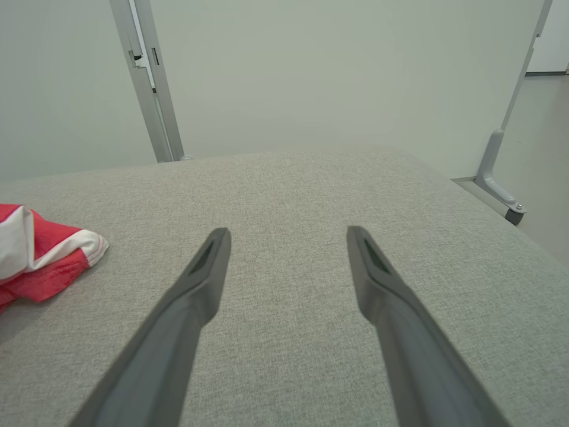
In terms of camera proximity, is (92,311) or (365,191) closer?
(92,311)

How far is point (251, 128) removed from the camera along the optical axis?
78.1 cm

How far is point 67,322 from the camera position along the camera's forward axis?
20.7 cm

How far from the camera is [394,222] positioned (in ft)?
1.01

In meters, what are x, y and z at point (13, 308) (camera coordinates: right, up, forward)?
(-0.212, -0.074, 0.215)

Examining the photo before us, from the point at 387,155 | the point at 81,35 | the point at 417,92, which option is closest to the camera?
the point at 387,155

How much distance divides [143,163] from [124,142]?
0.225 ft

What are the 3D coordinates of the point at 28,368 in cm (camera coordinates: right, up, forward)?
(-16.9, -10.3, 18.1)

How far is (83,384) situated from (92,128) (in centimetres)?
69.9

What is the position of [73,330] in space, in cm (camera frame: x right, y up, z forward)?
(-15.2, -8.4, 20.2)

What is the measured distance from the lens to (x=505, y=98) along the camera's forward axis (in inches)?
33.47

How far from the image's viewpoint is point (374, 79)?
2.499 feet

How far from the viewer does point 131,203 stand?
0.34 metres

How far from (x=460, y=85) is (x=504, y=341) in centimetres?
82.0

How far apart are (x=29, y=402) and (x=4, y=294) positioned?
0.09 metres

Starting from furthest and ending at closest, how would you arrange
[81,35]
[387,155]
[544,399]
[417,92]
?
1. [417,92]
2. [81,35]
3. [387,155]
4. [544,399]

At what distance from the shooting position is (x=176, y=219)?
1.009ft

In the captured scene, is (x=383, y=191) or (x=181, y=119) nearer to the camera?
(x=383, y=191)

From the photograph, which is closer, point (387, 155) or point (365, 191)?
point (365, 191)

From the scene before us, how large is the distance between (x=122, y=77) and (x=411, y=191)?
666 millimetres

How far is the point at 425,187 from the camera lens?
37.8 centimetres

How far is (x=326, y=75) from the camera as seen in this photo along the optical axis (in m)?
0.74

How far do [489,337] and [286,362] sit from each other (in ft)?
0.48
